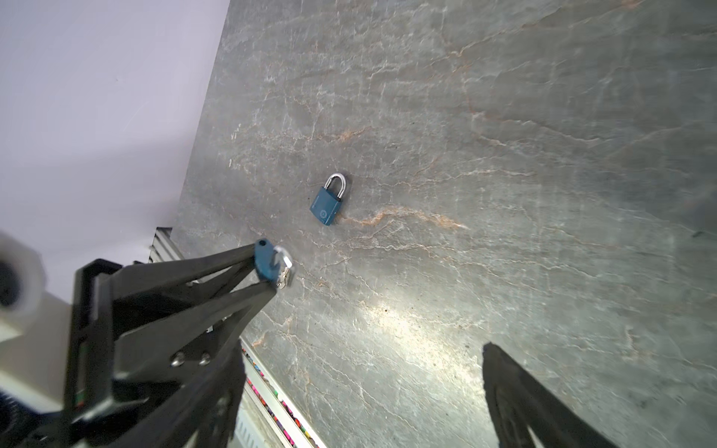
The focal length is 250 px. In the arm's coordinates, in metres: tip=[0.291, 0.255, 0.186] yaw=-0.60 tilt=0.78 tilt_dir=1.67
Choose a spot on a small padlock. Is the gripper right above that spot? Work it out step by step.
Small padlock: pixel (327, 202)
Spot straight below the gripper: (459, 288)
Error right in the image: about -0.155 m
Error up in the image: about 0.089 m
Image right, in the arm's axes = (cos(yaw), sin(yaw)) = (cos(-0.60), sin(-0.60)) = (0.825, -0.565)
Image up, in the arm's axes = (-sin(yaw), cos(yaw)) = (0.565, 0.825)
Move = error right * image right + error up * image up = -0.155 * (0.825, -0.565) + 0.089 * (0.565, 0.825) = (-0.078, 0.161) m
Target = tip + move = (0.291, 0.255) + (-0.078, 0.161) = (0.213, 0.416) m
Distance to move = sqrt((-0.078)^2 + 0.161^2) = 0.179 m
Lined up (within 0.02 m)? 0.179 >= 0.02, so no
